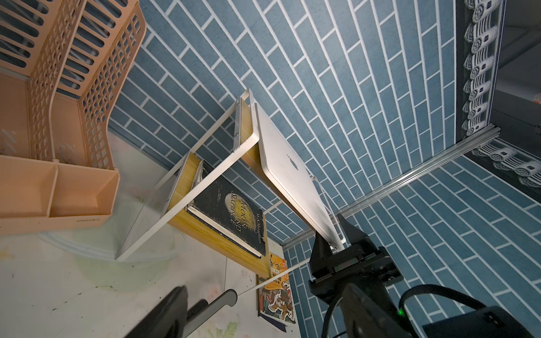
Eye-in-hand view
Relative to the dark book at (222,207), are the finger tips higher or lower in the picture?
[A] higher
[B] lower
B
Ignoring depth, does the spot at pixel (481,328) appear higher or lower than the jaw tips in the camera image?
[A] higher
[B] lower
B
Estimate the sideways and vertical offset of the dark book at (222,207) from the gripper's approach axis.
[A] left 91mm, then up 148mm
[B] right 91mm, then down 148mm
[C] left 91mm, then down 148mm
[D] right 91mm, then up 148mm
C
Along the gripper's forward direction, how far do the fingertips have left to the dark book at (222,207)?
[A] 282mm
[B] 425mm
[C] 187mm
A
